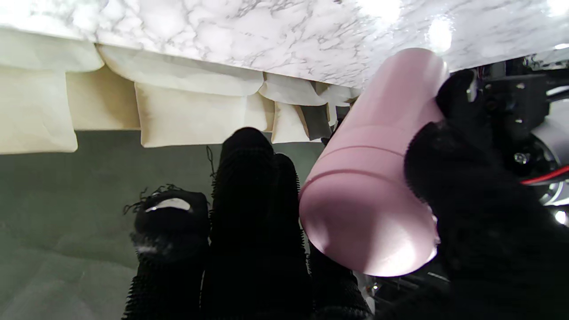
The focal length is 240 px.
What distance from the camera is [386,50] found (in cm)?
52.4

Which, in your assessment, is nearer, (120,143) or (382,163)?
(382,163)

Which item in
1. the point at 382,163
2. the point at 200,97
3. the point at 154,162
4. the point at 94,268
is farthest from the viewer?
the point at 200,97

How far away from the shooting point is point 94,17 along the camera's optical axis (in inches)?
12.16

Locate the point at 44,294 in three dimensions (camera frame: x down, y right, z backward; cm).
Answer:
(22.7, -40.7, -41.2)

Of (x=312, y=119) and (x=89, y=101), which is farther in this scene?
(x=312, y=119)

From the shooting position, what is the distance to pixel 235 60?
512mm

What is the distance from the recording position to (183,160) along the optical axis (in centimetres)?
64.3

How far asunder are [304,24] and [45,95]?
1.554 feet

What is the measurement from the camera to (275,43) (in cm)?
44.4

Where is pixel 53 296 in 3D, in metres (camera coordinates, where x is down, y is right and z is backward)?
(0.236, -0.398, -0.421)

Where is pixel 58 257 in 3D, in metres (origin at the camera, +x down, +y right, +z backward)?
(0.170, -0.397, -0.432)

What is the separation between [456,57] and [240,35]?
57.0 centimetres

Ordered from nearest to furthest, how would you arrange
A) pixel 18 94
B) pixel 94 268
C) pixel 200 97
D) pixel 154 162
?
pixel 18 94 → pixel 94 268 → pixel 154 162 → pixel 200 97

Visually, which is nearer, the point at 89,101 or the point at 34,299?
the point at 34,299

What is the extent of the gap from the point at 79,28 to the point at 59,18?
2.9 centimetres

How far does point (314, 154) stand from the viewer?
42.27 inches

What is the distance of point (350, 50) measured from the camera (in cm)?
51.7

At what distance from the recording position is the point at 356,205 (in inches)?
3.89

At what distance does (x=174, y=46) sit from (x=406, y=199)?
45.7cm

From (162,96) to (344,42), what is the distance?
1.433ft

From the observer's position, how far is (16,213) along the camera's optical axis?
39.3 cm

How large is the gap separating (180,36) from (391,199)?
417 mm
